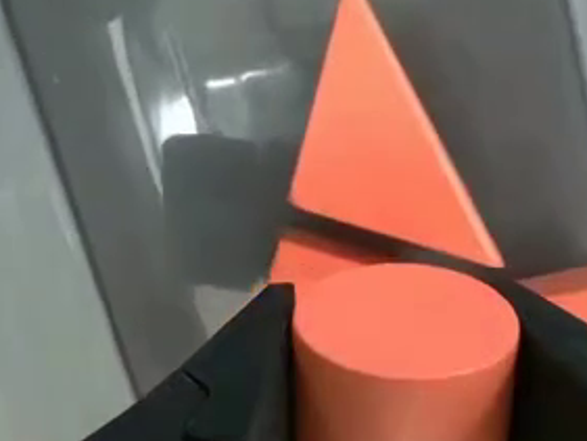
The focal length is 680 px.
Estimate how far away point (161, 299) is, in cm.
16.4
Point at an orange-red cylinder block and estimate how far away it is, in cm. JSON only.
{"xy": [400, 419], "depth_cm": 8.1}
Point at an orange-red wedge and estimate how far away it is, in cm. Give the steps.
Pixel: (379, 128)
Edge pixels: (290, 191), (429, 118)
Span in pixels = √((429 - 290)² + (191 - 118)²) = 157 px
Actual span ≈ 2.8 cm
Depth = focal length × actual span / span in pixels = 680 × 2.8 / 157 = 12.1 cm
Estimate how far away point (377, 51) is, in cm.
12.0
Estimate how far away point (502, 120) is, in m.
0.155
